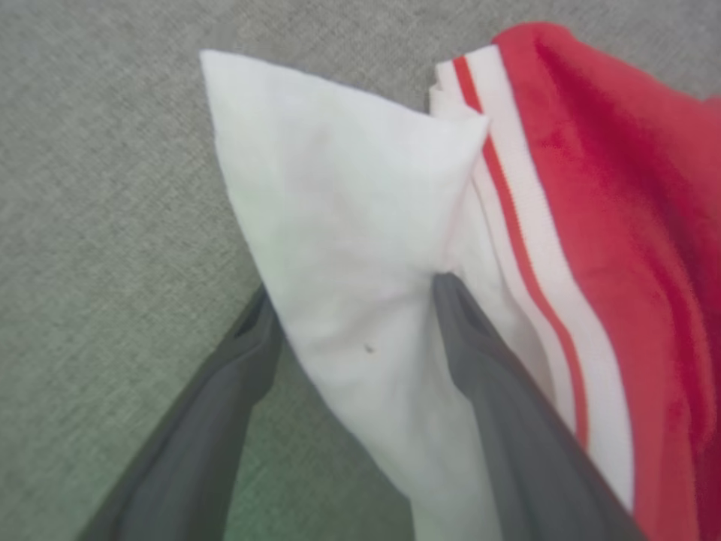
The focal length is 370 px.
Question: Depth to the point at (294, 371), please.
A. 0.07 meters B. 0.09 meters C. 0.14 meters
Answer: B

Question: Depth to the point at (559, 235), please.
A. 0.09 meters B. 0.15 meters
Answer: A

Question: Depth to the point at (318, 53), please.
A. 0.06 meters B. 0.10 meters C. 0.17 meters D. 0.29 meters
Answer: B

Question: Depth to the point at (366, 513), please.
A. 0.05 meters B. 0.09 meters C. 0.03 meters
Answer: B

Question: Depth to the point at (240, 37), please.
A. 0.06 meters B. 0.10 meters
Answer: B

